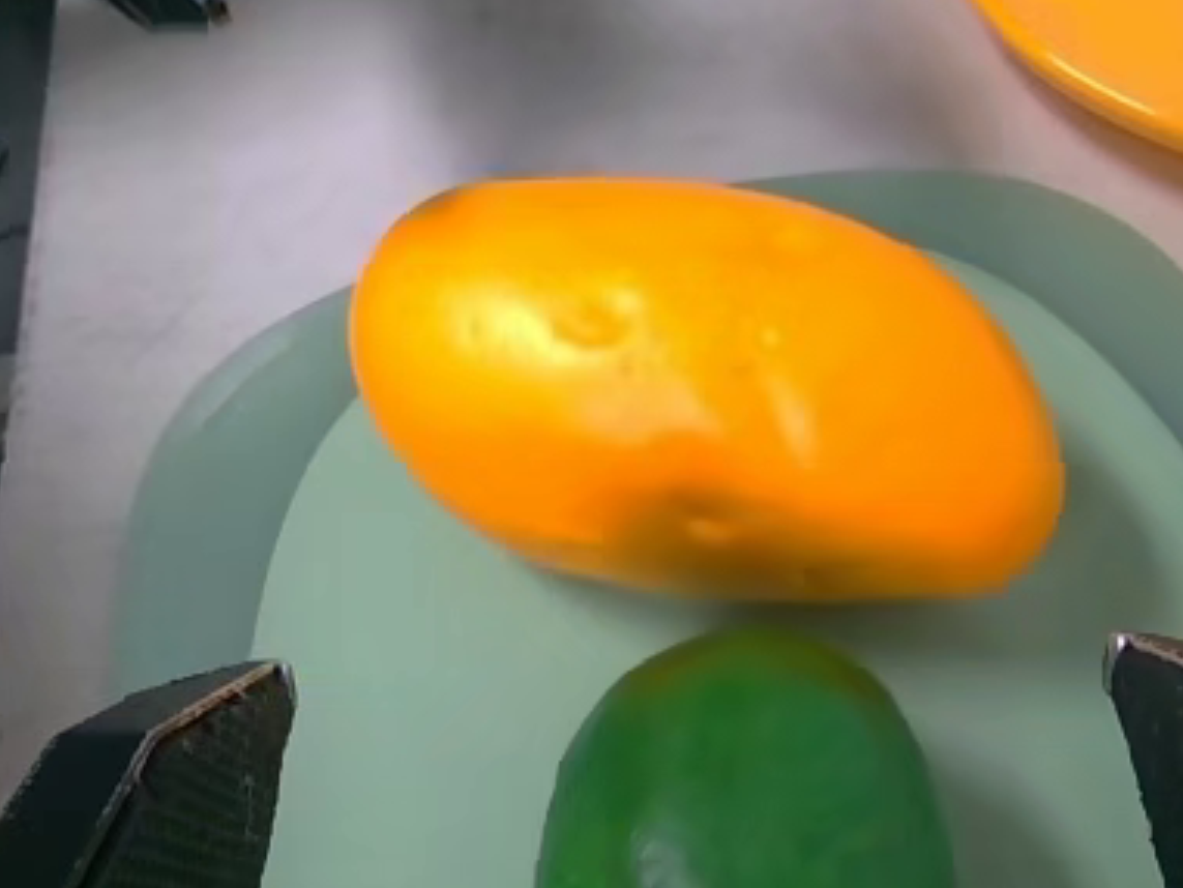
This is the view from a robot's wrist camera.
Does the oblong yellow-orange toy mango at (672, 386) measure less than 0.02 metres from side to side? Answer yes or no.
No
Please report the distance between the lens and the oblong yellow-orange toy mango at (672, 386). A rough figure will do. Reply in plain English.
Looking through the camera, the oblong yellow-orange toy mango at (672, 386) is about 0.16 metres away.
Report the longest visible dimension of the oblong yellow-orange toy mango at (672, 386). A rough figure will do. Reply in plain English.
The longest side of the oblong yellow-orange toy mango at (672, 386) is approximately 0.10 metres.
